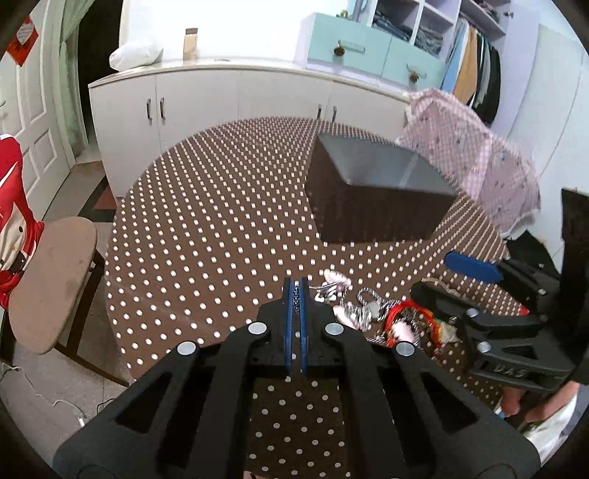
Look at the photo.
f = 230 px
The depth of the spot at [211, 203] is 216 millimetres.
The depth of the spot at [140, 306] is 128 millimetres.
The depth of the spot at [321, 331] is 80 millimetres.
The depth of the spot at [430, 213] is 201 millimetres.
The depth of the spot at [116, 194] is 1006 millimetres.
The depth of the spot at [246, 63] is 769 millimetres.
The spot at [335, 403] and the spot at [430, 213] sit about 190 millimetres from each other.
